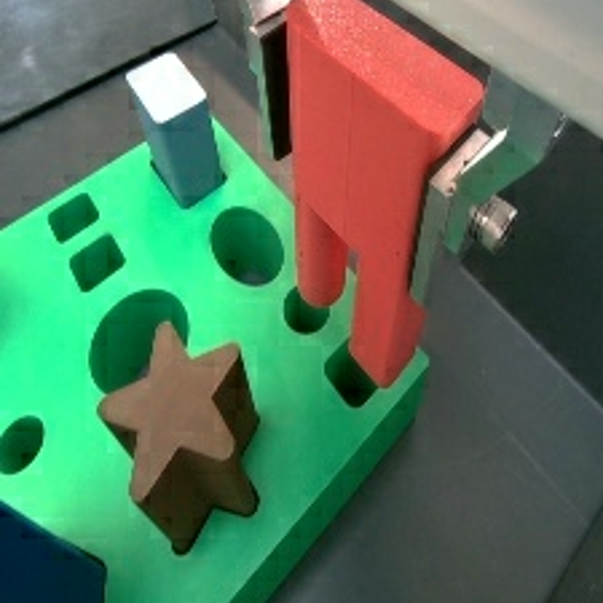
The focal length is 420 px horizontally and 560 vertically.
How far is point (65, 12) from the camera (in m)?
0.411
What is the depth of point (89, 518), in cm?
18.2
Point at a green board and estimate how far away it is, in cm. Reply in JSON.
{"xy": [87, 277], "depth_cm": 26.3}
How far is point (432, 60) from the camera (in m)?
0.117
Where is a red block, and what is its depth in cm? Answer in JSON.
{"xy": [373, 105], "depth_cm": 11.2}
